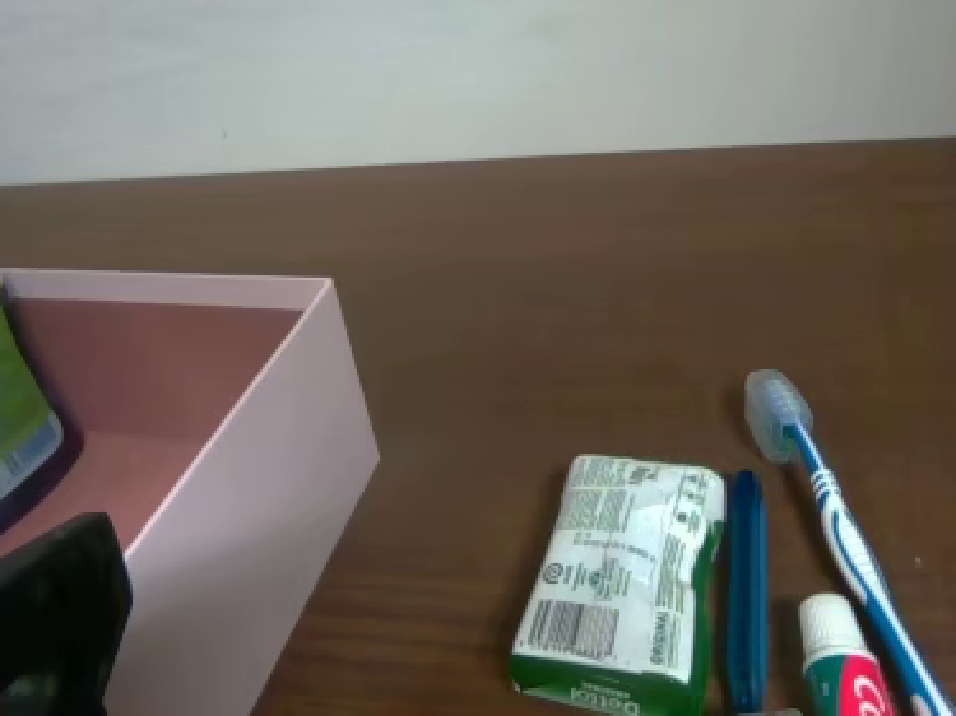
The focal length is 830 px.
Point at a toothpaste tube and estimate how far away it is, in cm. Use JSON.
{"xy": [842, 666], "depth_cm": 22.9}
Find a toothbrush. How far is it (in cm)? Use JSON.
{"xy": [773, 406], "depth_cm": 32.9}
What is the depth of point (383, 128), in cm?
63.8
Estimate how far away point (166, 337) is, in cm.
34.7
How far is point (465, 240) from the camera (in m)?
0.529
